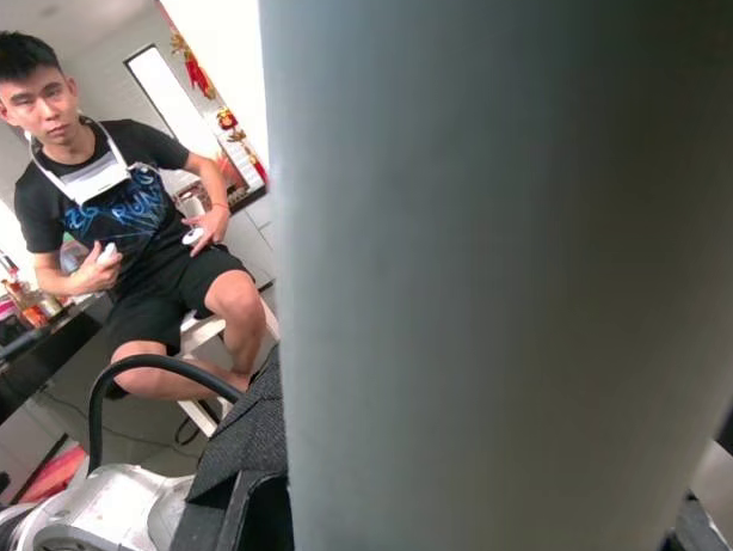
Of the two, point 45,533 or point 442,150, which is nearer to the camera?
point 442,150

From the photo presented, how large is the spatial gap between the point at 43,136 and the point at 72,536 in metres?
1.130

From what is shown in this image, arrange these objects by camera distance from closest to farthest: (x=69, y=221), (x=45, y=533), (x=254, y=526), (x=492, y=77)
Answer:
(x=492, y=77)
(x=254, y=526)
(x=45, y=533)
(x=69, y=221)

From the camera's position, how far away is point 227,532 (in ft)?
0.201

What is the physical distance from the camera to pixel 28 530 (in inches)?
9.87

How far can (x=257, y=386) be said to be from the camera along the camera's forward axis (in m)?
0.084

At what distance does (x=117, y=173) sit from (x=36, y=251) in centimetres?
27.7

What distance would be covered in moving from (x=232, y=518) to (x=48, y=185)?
139.0 cm

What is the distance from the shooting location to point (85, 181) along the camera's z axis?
3.996 feet

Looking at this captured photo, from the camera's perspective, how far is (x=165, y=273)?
131.8 cm

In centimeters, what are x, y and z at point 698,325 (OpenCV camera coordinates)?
(3.2, 0.5, 4.6)

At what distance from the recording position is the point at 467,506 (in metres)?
0.056

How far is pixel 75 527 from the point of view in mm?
243

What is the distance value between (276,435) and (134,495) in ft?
0.783

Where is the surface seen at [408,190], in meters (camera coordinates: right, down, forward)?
(0.004, -0.008, 0.044)

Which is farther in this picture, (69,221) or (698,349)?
(69,221)

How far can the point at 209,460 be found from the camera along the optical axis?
71 mm

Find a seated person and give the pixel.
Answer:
(142,243)
